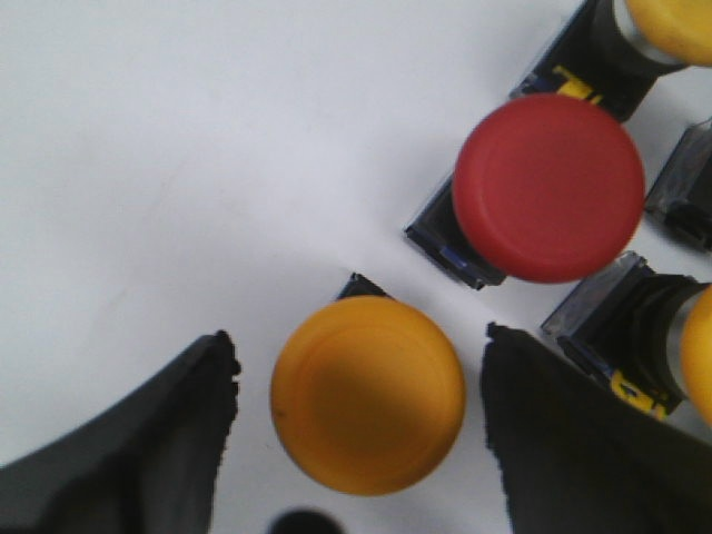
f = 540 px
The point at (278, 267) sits 18.1 centimetres from the camera.
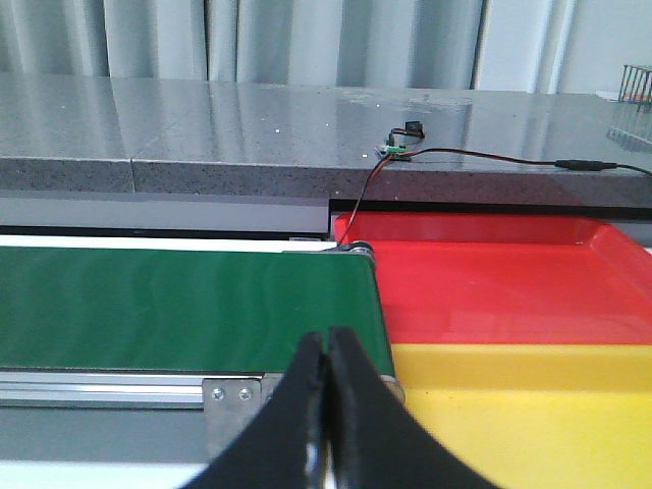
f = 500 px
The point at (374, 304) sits 35.5 centimetres from the camera.
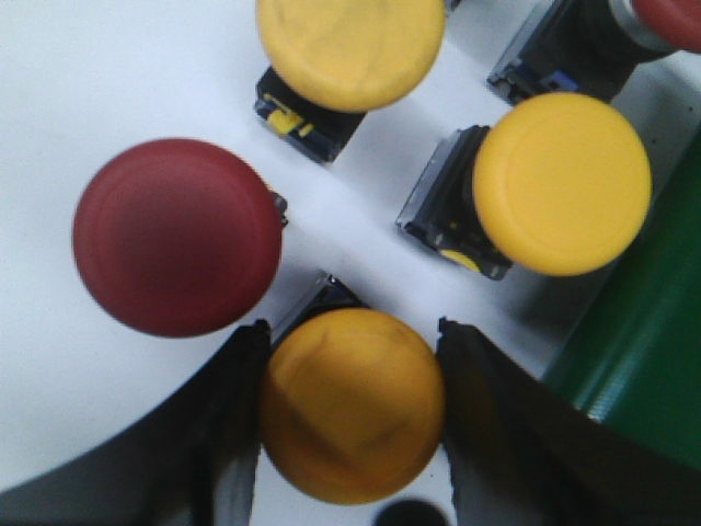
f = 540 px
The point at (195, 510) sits 7.2 centimetres from the camera.
